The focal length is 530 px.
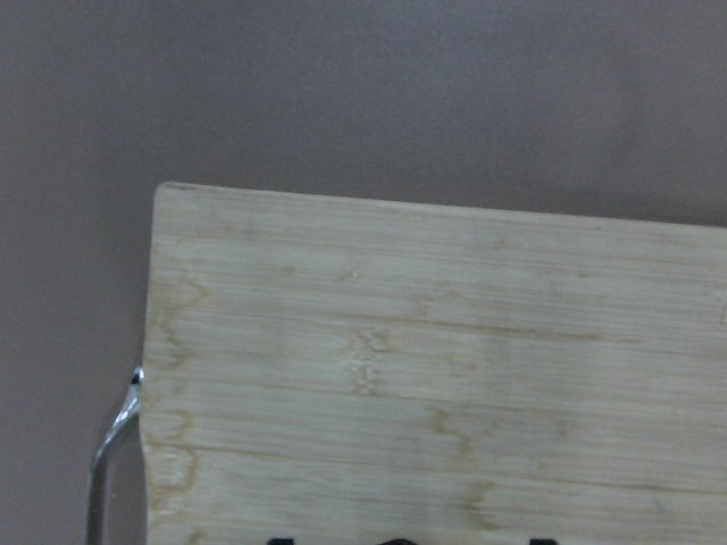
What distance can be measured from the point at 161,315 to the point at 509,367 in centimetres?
11.3

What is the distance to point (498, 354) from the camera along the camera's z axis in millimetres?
169

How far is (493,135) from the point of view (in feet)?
0.603

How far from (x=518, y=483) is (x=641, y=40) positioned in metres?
0.157

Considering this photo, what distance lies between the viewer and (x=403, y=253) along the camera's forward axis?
0.168 m

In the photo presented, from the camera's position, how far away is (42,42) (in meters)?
0.184

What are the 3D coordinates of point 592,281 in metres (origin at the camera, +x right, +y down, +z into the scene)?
(0.073, 0.003, 0.168)

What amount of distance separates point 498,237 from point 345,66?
8.0 cm

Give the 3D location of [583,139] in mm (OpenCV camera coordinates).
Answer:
(76, -46, 183)

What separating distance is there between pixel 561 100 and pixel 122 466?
0.202 metres

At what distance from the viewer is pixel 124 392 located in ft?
0.614

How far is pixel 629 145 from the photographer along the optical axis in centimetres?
18.3

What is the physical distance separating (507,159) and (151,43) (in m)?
0.131

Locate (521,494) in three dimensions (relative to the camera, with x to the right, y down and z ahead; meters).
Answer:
(0.051, 0.073, 0.170)

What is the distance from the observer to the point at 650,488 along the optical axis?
0.170m

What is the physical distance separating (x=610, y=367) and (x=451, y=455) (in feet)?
0.192

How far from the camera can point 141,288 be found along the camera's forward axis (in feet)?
0.611

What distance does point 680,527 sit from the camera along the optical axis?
17.0cm
